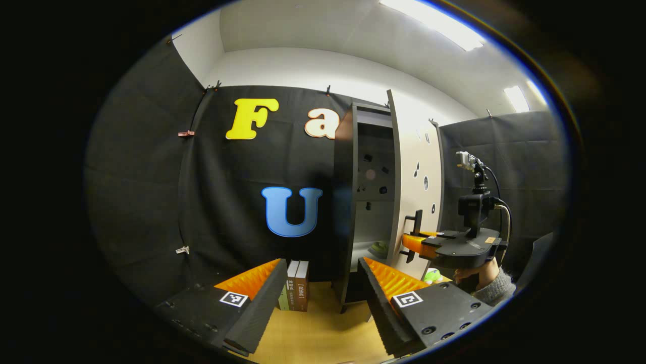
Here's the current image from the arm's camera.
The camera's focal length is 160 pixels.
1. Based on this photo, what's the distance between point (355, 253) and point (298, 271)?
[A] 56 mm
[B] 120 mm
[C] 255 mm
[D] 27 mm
C
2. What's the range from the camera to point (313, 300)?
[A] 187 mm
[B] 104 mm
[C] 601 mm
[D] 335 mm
C
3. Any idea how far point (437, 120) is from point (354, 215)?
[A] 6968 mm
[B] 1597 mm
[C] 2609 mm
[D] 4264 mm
B
